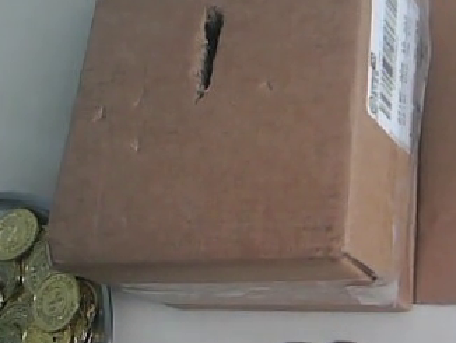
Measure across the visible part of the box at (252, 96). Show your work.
Physical size ≈ 15.2 cm
Opposite edges: (79, 86), (420, 107)
Size in pixels = √((420 − 79)² + (107 − 86)²) = 342 px
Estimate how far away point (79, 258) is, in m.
0.278
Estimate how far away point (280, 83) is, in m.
0.269
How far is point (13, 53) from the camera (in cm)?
49.2
